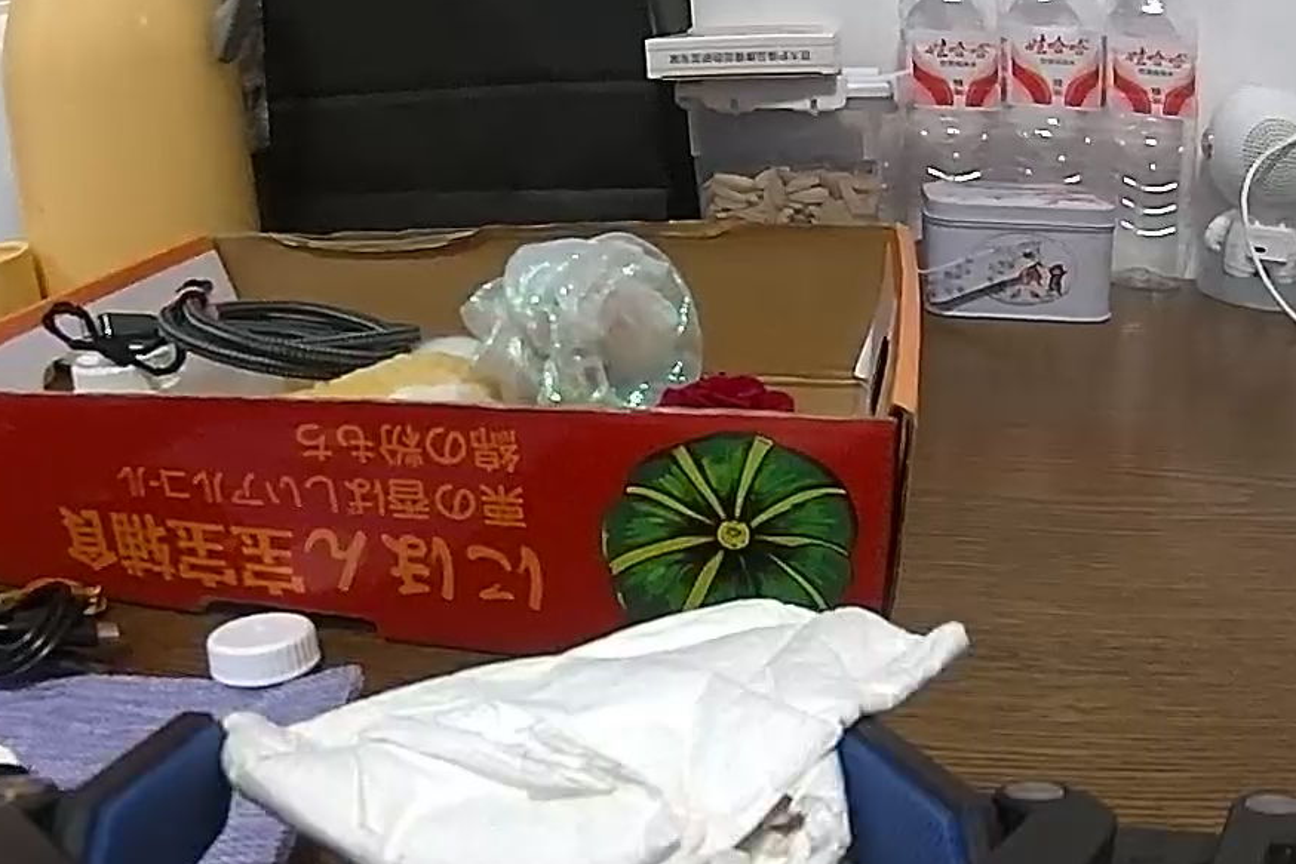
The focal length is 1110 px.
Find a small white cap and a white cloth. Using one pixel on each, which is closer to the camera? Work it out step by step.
Small white cap: pixel (267, 646), depth ~ 27.3 cm
White cloth: pixel (645, 787), depth ~ 12.3 cm
Depths: 12.3 < 27.3
Answer: white cloth
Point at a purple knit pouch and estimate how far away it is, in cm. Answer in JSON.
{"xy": [68, 728], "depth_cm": 25.5}
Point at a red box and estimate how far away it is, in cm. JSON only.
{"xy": [472, 526], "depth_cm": 27.0}
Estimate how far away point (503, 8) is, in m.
0.594
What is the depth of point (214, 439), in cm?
28.3
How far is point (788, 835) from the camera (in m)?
0.123
